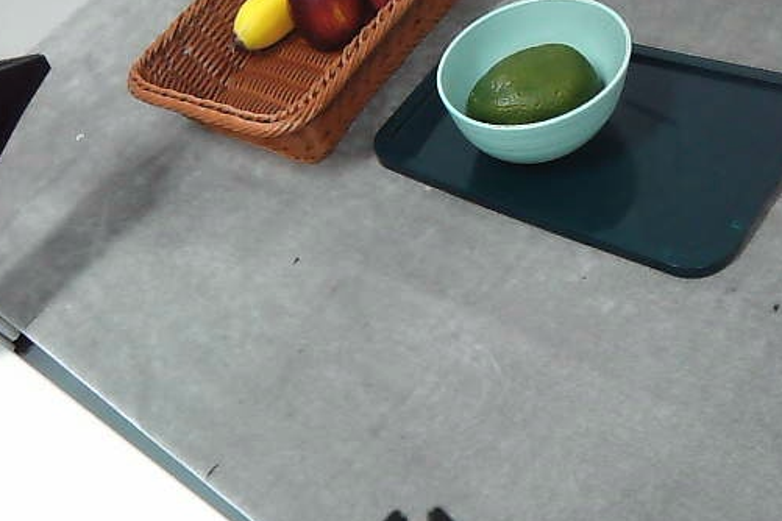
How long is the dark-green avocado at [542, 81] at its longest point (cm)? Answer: Around 7.9 centimetres.
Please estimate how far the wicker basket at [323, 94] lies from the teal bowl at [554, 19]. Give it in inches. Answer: Around 6.3 inches.
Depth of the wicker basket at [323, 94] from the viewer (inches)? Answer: Around 18.7 inches.
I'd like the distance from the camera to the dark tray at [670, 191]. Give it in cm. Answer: Around 42.9 centimetres.
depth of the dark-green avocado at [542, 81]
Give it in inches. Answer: Around 17.0 inches.
